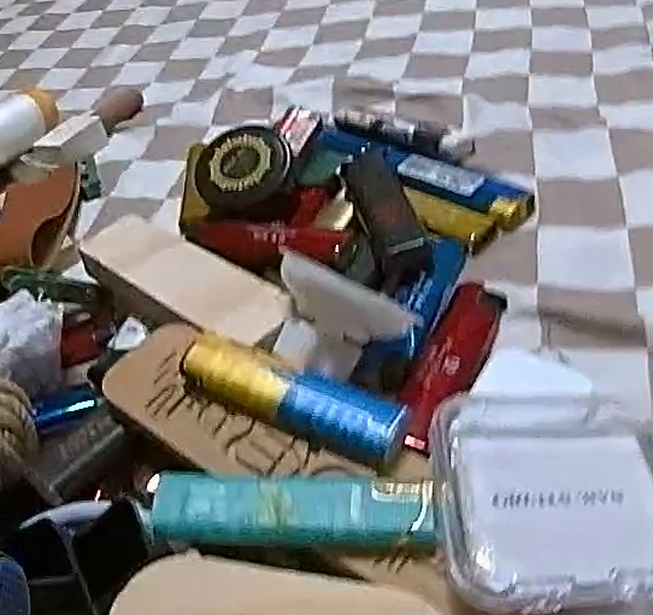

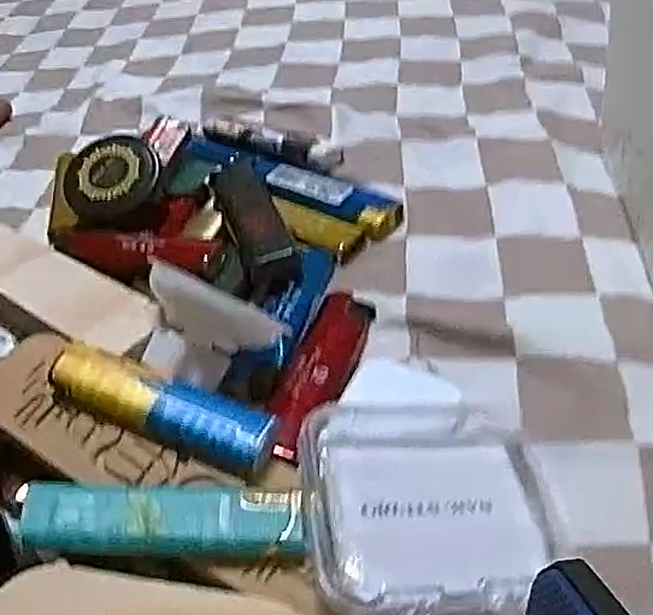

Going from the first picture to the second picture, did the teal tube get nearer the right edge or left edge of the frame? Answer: Left edge
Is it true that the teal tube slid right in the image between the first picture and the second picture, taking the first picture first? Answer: No
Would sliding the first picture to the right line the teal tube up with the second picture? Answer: No
